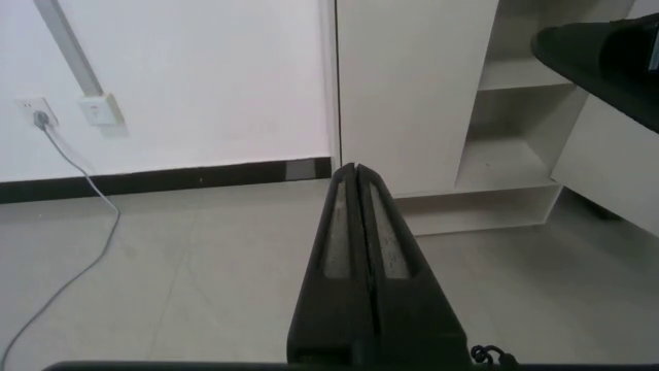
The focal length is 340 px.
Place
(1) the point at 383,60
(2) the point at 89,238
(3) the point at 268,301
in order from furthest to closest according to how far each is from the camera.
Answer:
(2) the point at 89,238, (3) the point at 268,301, (1) the point at 383,60

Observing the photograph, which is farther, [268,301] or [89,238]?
[89,238]

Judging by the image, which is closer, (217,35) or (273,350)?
(273,350)

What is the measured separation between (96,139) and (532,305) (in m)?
0.859

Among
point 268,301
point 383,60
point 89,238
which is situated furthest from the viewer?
point 89,238

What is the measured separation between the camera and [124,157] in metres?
0.702

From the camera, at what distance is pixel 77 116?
644 mm

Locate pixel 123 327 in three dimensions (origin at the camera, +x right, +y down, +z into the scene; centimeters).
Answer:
(-31.7, 21.4, 52.1)

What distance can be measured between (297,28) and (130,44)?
29.1 centimetres

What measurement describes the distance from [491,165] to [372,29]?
358mm

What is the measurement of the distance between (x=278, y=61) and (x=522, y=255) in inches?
22.46

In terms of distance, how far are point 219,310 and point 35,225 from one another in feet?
1.572

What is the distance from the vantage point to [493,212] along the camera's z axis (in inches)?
26.28

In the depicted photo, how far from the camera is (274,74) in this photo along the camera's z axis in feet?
2.056

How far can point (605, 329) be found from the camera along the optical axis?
19.45 inches

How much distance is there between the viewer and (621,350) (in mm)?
470

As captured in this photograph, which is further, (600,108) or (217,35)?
(217,35)

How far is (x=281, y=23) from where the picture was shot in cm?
57.5

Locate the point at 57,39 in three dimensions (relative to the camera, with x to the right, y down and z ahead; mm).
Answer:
(-447, -252, 554)

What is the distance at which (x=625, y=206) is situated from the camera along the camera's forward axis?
1.615 ft

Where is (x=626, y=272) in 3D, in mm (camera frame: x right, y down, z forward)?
(522, 142, 567)

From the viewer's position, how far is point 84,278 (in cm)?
59.2

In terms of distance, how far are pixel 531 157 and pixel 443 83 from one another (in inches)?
11.34
